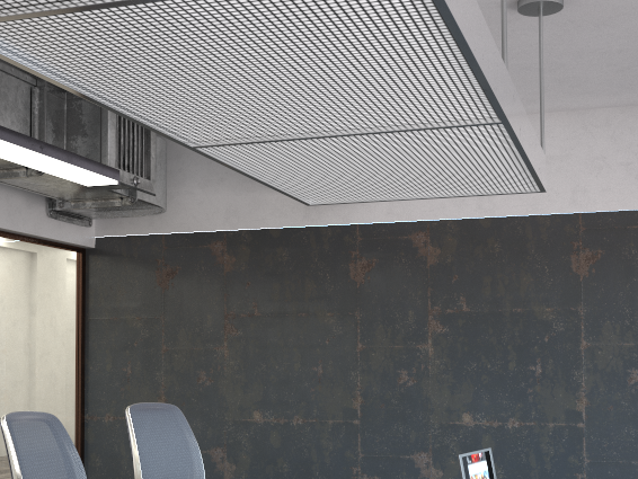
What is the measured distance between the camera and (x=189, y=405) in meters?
8.67

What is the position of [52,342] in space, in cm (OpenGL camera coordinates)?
(-231, -89, -860)

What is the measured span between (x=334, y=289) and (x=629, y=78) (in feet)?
9.39

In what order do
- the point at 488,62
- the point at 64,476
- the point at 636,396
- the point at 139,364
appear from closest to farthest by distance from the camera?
the point at 488,62 < the point at 64,476 < the point at 636,396 < the point at 139,364

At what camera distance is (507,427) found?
783 centimetres

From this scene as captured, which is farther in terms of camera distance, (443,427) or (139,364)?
(139,364)

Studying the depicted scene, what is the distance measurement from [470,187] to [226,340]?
12.4ft

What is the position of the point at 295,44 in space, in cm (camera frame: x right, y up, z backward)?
(-7, 58, -304)

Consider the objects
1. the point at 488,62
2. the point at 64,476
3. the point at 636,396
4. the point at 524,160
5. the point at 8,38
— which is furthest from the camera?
the point at 636,396

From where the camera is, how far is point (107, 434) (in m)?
8.88

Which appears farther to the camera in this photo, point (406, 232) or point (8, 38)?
point (406, 232)

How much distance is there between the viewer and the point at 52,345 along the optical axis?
8600 millimetres

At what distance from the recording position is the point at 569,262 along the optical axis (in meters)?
7.84

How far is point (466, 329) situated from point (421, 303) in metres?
0.43

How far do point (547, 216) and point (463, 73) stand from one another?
4786mm

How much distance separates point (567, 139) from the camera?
7969 millimetres

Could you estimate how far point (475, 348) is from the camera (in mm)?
7980

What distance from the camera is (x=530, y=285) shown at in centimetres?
791

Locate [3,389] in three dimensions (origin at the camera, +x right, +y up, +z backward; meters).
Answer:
(-2.52, -1.20, -7.90)

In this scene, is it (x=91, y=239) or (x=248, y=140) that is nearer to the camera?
(x=248, y=140)

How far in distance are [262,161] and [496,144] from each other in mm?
1092

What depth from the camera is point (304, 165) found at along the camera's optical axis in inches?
190

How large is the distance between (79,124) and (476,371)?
359 centimetres
